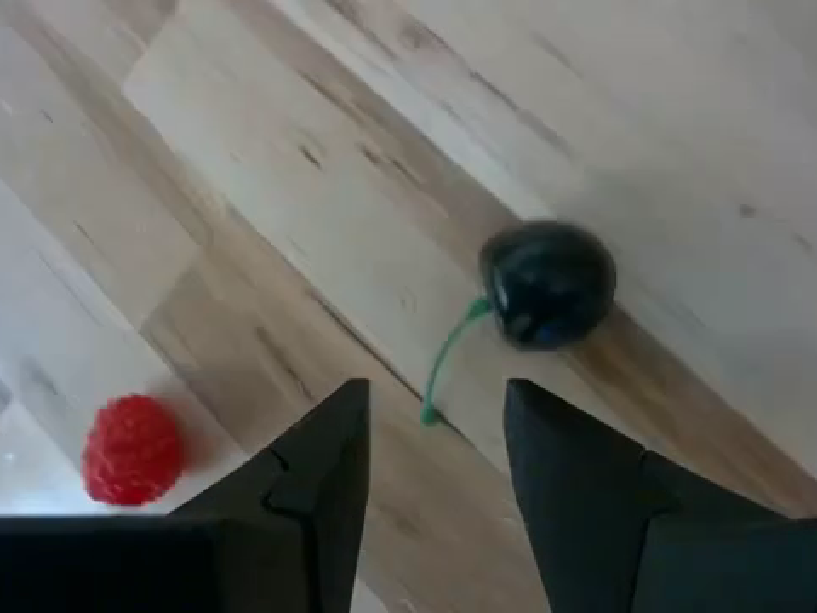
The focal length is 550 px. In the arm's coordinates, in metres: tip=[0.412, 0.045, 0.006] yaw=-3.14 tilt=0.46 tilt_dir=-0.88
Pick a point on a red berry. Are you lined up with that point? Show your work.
Red berry: at (133, 453)
Going straight down, the gripper lands at: (464, 395)
Offset right in the image ≈ -0.078 m
Offset up in the image ≈ -0.015 m
Image right, in the arm's axes = (cos(yaw), sin(yaw)) = (cos(-3.14), sin(-3.14)) = (-1.000, -0.002)
Image up, in the arm's axes = (-sin(yaw), cos(yaw)) = (0.002, -1.000)
Move = offset right * image right + offset up * image up = -0.078 * (-1.000, -0.002) + (-0.015) * (0.002, -1.000) = (0.078, 0.015) m
Target = tip + move = (0.412, 0.045) + (0.078, 0.015) = (0.490, 0.060) m
Distance to move = sqrt(0.078^2 + 0.015^2) = 0.079 m
Lined up (within 0.02 m)? 0.079 >= 0.02, so no
